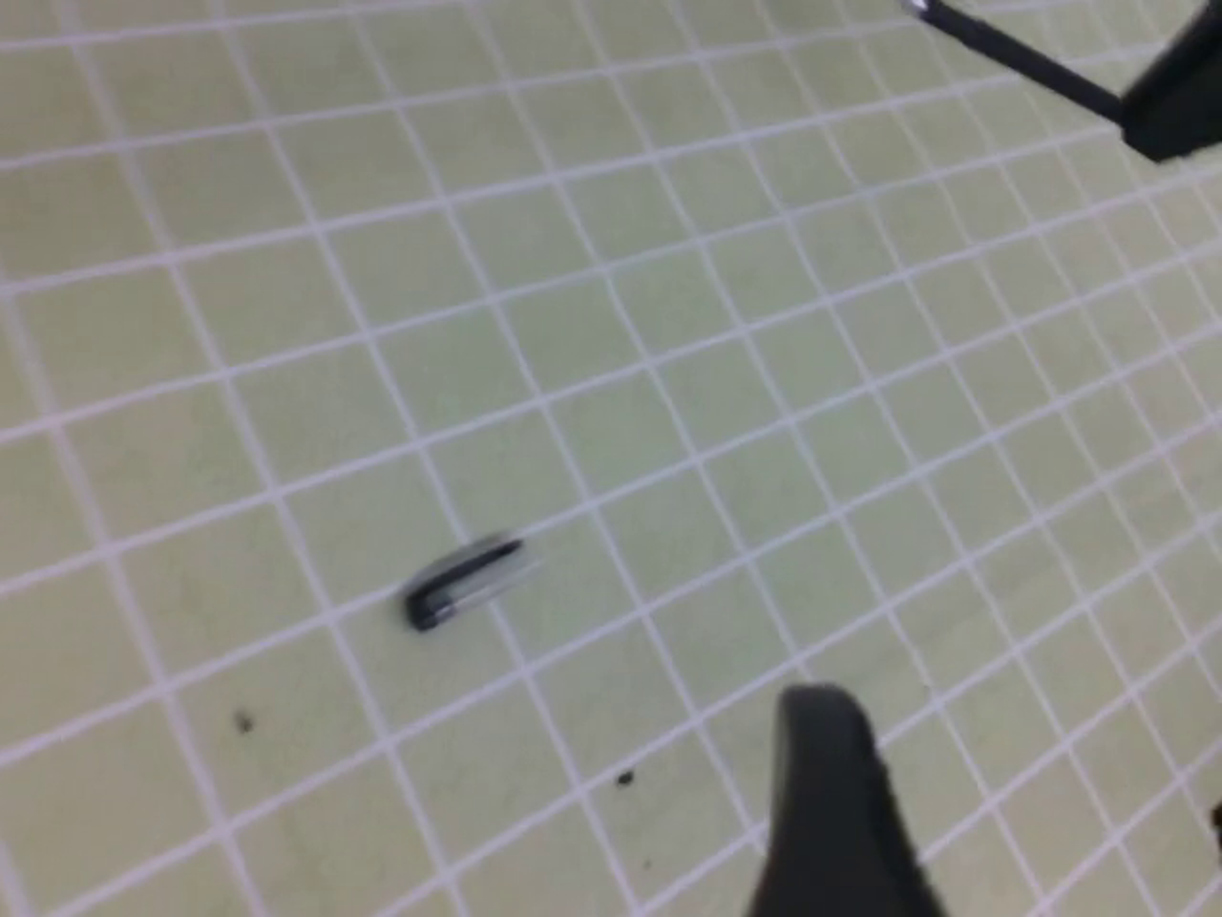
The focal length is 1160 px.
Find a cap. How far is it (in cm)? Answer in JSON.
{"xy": [463, 583], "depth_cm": 36.4}
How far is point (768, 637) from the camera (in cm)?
40.9
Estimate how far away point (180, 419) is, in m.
0.339
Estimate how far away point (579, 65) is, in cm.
46.4
